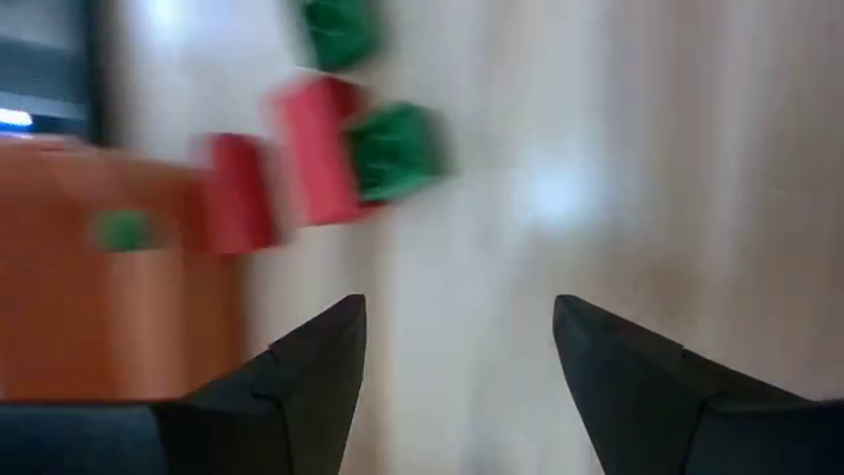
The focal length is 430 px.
Question: From the tips of the fingers, how far forward along the approach axis is the green plastic brick located at x=391, y=137?
a) 0.085m
b) 0.163m
Answer: a

Question: quick check: the green plastic brick located at x=391, y=137 left or right of the tool tip
a) left
b) right
Answer: a

